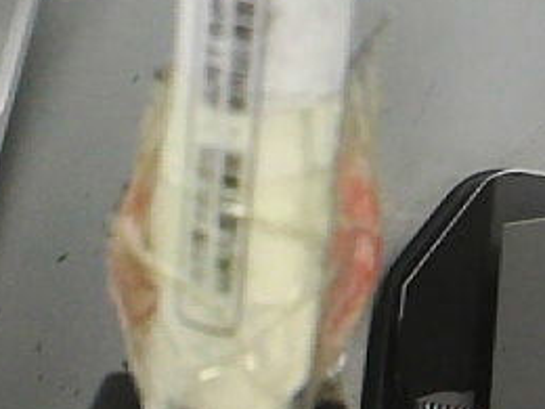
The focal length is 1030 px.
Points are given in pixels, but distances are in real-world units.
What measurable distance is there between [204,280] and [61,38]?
1.071 metres

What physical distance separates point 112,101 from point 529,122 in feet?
1.470

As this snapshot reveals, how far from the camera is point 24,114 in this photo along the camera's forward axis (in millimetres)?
1097

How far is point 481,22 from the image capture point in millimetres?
1145

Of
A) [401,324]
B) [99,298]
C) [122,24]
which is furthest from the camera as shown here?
[122,24]

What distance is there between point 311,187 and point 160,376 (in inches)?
0.93

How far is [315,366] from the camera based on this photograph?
3.85 inches

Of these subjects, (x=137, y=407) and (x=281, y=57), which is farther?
(x=137, y=407)

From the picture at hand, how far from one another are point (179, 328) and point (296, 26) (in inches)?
1.16

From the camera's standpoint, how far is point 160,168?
0.089 m

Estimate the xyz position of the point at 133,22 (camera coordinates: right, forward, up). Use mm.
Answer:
(-154, 1128, 202)

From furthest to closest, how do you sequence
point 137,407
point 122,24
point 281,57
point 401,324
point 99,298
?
point 122,24 > point 99,298 > point 401,324 > point 137,407 > point 281,57

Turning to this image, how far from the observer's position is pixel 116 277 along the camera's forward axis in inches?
3.85

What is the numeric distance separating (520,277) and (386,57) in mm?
375

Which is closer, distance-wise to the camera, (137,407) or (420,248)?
(137,407)

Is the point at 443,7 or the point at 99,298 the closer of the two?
the point at 99,298

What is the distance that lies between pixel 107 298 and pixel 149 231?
980mm

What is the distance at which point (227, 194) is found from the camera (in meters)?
0.087

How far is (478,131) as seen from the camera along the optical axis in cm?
111.5

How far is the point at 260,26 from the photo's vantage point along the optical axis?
0.081 metres

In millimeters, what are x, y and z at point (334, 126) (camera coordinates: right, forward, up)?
(5, 86, 6)

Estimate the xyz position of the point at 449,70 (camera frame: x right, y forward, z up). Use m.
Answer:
(0.192, 1.131, 0.146)

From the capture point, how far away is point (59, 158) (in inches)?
42.81
